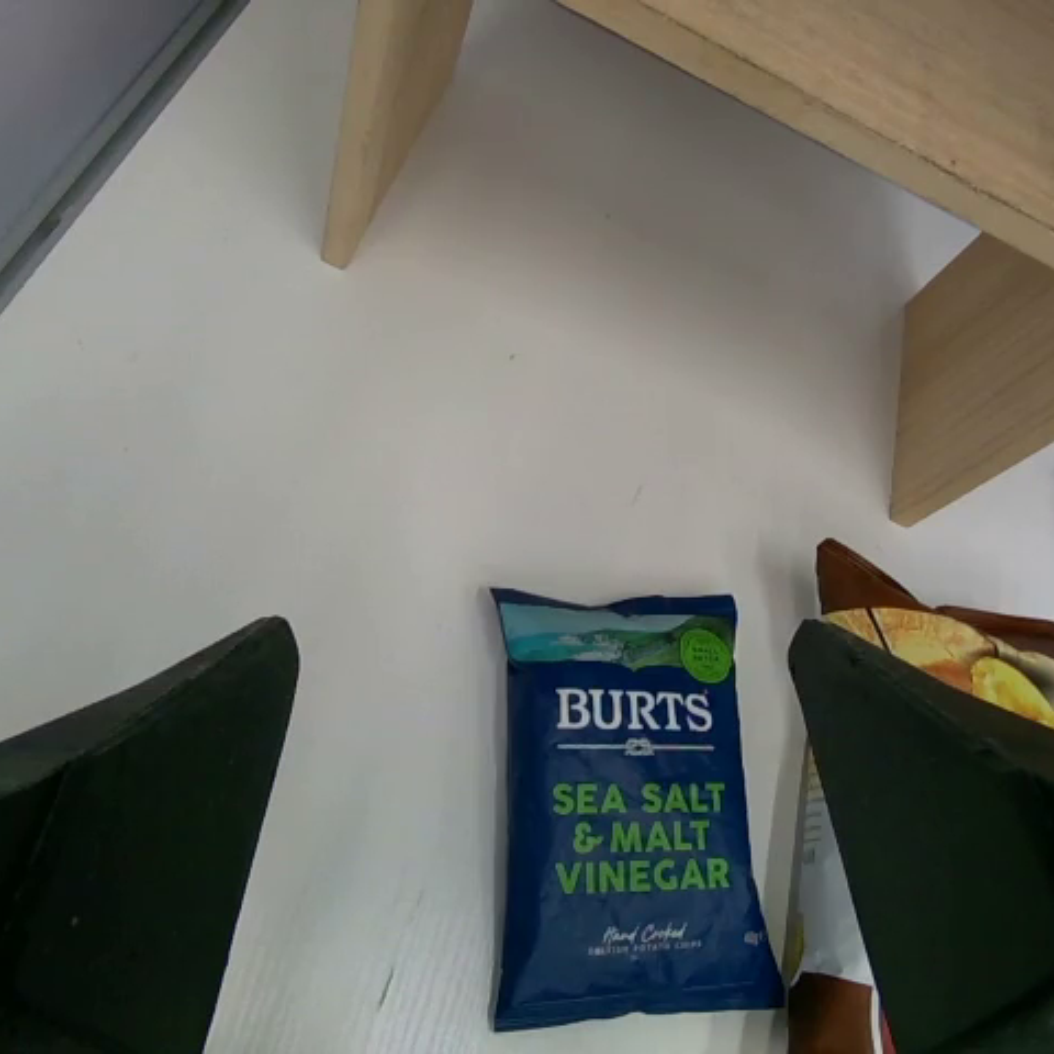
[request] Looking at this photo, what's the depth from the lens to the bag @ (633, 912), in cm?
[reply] 37.2 cm
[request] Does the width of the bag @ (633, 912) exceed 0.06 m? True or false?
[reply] true
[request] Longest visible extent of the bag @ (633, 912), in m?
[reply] 0.188 m
